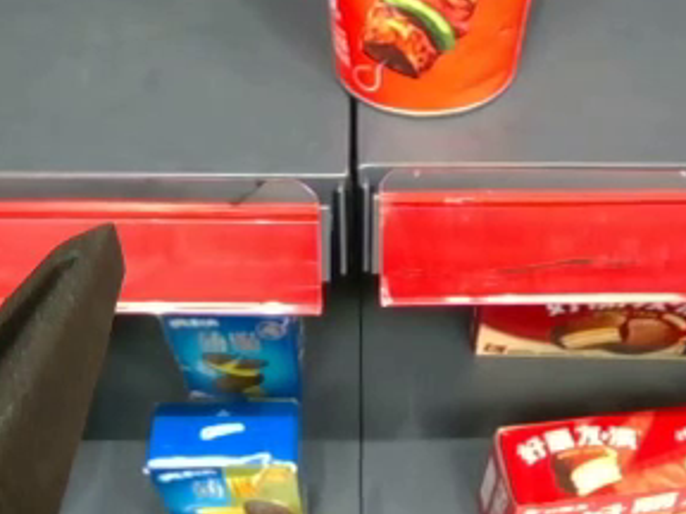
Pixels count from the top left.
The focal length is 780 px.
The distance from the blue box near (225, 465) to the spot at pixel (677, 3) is 13 inches.
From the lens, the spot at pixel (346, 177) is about 10 inches away.
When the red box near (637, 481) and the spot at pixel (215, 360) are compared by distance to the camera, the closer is the red box near (637, 481).
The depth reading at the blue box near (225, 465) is 18 inches.
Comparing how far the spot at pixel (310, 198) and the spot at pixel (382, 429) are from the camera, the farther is the spot at pixel (382, 429).
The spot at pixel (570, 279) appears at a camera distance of 10 inches.
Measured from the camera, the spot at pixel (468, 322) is 24 inches away.
